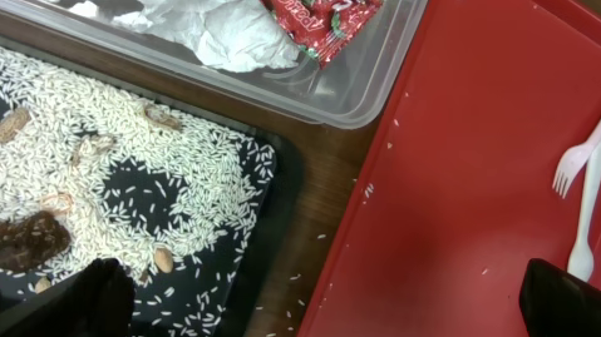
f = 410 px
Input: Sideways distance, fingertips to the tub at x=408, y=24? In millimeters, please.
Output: Right by 62 mm.
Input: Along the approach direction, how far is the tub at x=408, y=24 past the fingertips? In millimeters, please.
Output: 246 mm.
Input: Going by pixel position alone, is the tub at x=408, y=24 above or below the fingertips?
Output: Above.
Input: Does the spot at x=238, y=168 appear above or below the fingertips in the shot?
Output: Above.
